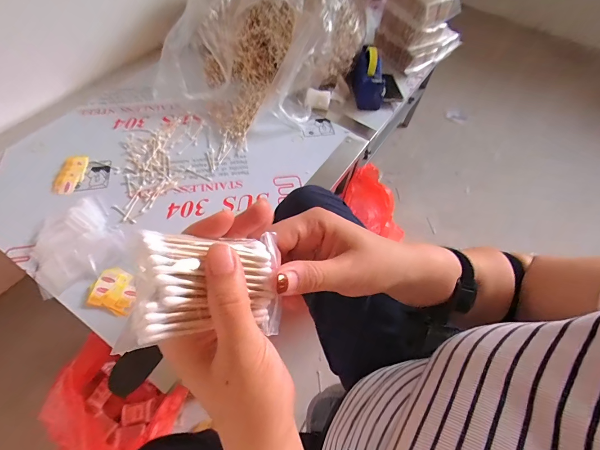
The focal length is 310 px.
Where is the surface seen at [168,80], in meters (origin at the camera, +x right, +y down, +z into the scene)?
(-0.367, -0.403, 0.870)

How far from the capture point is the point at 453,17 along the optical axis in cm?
112.1

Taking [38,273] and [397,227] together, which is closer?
[38,273]

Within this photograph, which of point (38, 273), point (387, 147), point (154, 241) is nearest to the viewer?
point (154, 241)

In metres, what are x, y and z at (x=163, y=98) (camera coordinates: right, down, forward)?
(-0.394, -0.364, 0.894)

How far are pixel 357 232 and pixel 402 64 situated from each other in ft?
3.658

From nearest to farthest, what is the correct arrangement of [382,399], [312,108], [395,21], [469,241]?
1. [382,399]
2. [312,108]
3. [395,21]
4. [469,241]

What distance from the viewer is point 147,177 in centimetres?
77.4

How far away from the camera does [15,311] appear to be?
114.6cm

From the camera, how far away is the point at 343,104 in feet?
3.198

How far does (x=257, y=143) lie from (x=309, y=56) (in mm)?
278

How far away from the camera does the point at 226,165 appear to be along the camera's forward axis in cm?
81.1

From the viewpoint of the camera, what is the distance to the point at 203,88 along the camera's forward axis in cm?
92.3

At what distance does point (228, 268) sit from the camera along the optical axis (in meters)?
0.160

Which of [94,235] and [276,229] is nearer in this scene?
[276,229]

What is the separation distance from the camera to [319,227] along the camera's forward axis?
0.221 meters

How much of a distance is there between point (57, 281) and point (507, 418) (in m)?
0.740

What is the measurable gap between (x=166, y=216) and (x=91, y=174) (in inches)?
9.36

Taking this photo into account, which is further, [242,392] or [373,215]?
[373,215]

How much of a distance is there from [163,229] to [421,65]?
3.532 feet

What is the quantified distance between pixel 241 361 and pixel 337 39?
958 millimetres

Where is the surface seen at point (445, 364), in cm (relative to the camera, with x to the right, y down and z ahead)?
(11.0, 10.6, 23.6)

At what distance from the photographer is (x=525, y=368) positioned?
20.0 centimetres
